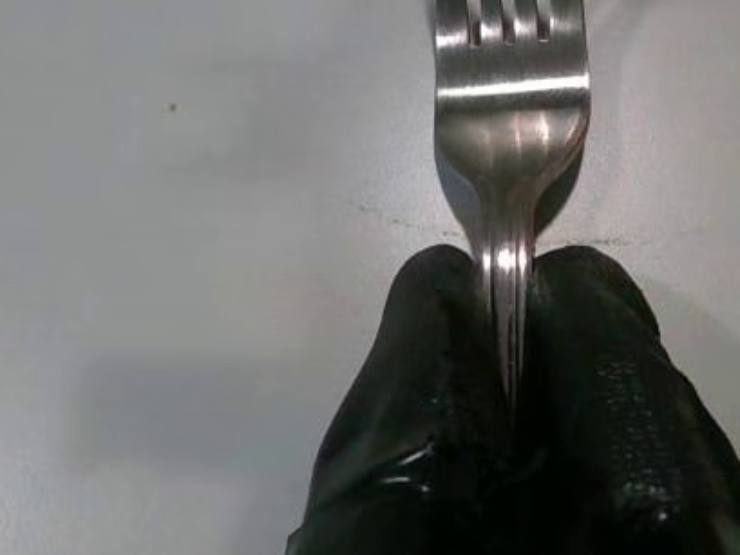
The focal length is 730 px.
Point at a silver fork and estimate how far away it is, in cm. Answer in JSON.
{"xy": [511, 123], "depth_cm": 11.1}
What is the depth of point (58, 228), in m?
0.113
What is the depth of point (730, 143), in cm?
11.3
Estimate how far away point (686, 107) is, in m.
0.115
